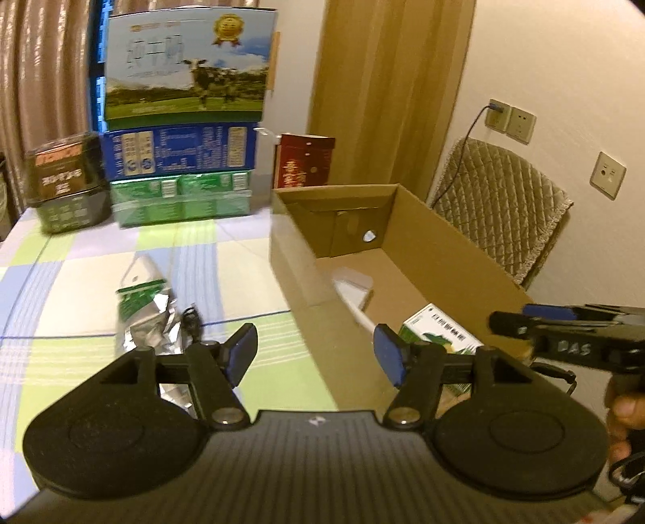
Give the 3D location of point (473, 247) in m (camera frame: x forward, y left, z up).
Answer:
(0.346, -0.198, 0.011)

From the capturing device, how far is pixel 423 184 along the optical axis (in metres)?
0.994

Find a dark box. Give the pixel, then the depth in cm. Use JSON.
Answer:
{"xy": [65, 181], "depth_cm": 38.0}

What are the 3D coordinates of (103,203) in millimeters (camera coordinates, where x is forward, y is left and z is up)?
(464, 408, 101)

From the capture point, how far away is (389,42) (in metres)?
0.628

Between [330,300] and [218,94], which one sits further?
[218,94]

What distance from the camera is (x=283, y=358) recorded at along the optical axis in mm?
336

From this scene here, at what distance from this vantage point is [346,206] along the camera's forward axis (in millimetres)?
448

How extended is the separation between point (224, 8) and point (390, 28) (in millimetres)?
489

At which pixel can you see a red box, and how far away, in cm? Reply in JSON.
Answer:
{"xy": [302, 165], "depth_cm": 52.4}

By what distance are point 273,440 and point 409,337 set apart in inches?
11.82

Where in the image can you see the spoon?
(366,322)

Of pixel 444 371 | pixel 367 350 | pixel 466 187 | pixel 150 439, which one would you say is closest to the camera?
pixel 150 439

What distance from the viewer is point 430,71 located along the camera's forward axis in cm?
72.5

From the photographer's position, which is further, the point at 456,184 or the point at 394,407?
the point at 456,184

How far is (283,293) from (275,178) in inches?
9.24

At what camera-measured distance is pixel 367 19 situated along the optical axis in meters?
0.573

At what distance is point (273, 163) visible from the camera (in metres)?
0.552

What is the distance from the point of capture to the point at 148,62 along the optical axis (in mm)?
335

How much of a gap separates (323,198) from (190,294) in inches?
9.07
